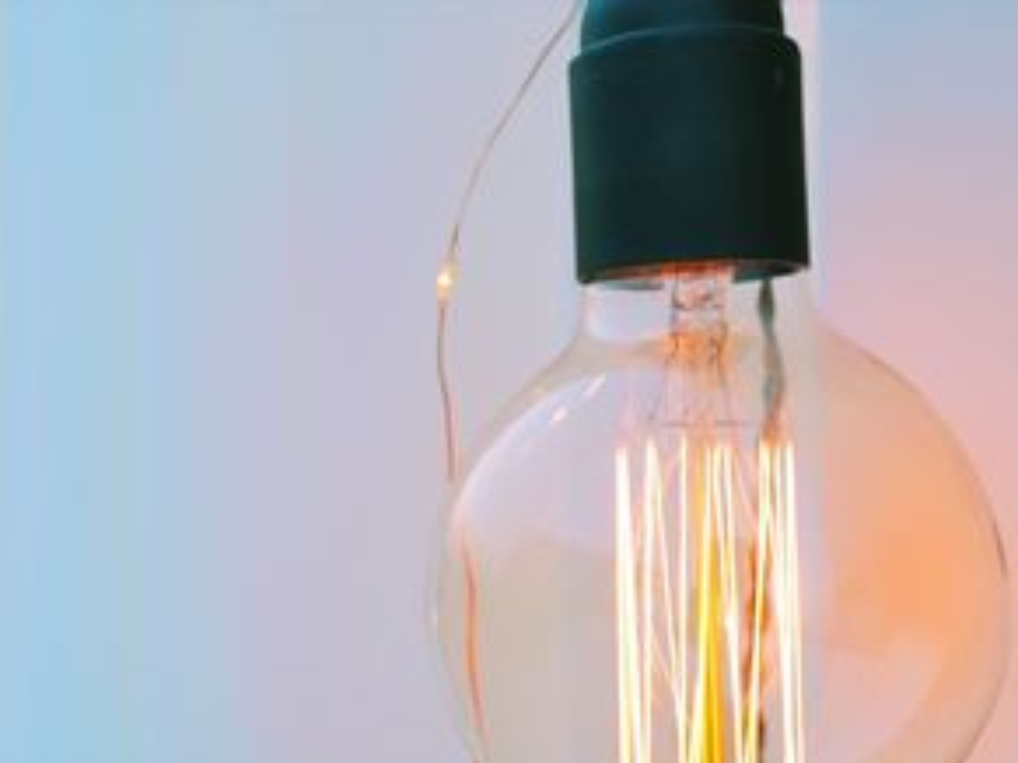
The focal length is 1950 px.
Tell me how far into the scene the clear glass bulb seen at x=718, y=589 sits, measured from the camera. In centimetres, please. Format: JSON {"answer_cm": 32}
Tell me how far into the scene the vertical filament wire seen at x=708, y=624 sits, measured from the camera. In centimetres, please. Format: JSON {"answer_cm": 32}
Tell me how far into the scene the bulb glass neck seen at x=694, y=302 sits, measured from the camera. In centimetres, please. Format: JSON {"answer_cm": 33}
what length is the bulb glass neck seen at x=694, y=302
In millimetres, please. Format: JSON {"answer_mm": 39}
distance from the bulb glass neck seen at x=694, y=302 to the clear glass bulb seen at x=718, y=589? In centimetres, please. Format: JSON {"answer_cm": 5}
